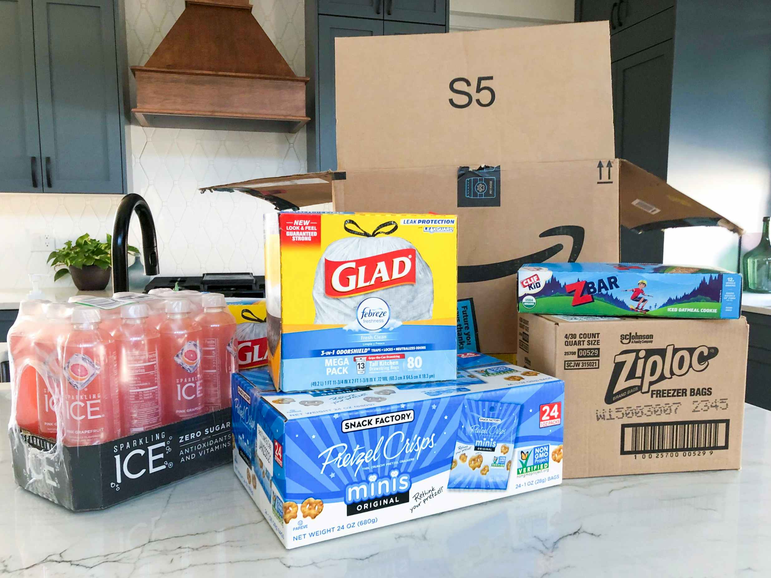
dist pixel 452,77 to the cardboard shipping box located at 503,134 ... 4.4 in
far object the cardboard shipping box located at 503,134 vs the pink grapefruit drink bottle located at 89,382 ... The cardboard shipping box
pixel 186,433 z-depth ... 32.3 in
